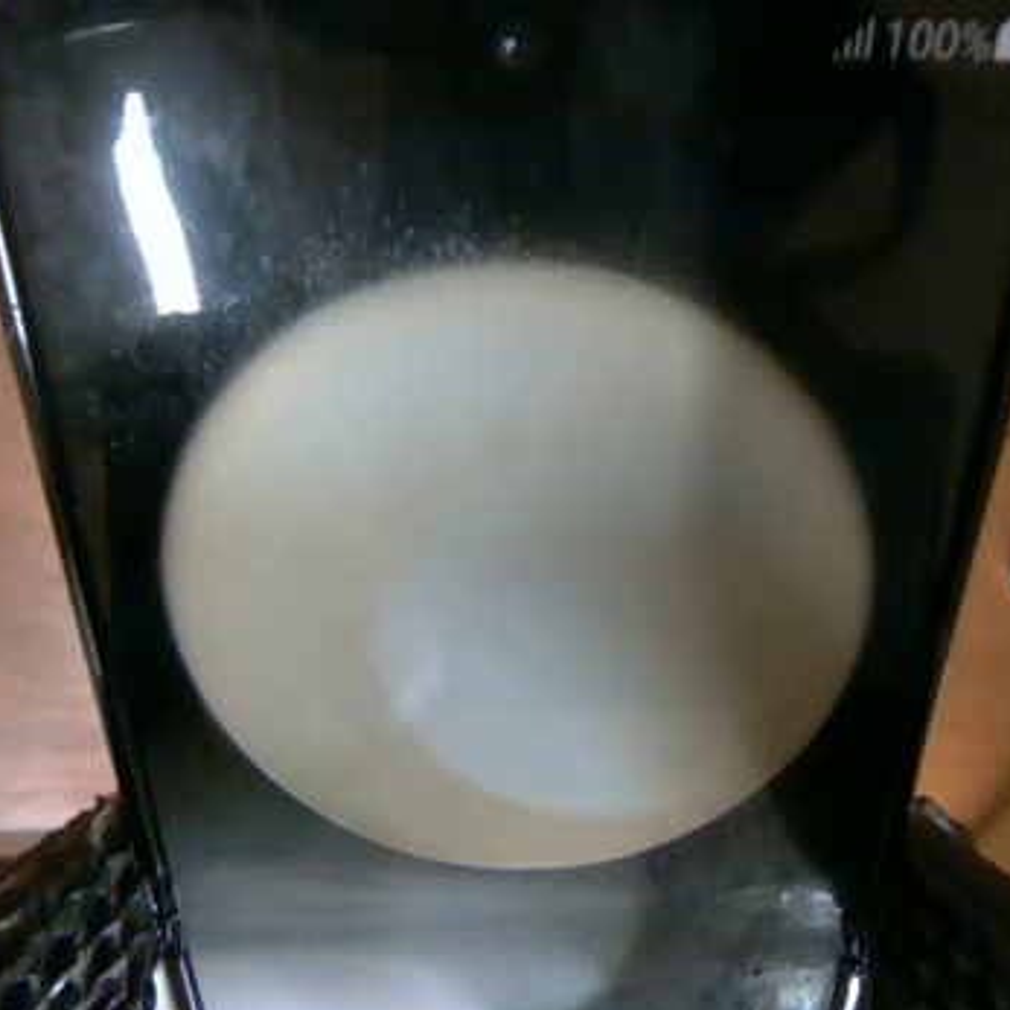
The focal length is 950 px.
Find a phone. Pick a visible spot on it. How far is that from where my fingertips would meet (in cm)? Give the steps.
Where the fingertips would meet: pixel (521, 860), depth ≈ 9.5 cm
Phone: pixel (793, 158), depth ≈ 6.5 cm
Ahead = object depth - fingertip depth = 6.5 - 9.5 = -3.0 cm
Right of the fingertips ≈ 1.9 cm
Down from the fingertips ≈ -5.9 cm
Total distance = √(ahead² + right² + down²) = √((-3.0)² + 1.9² + (-5.9)²) = 6.9 cm
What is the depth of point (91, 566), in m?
0.077
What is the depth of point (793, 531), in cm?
7.6
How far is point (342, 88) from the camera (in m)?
0.062
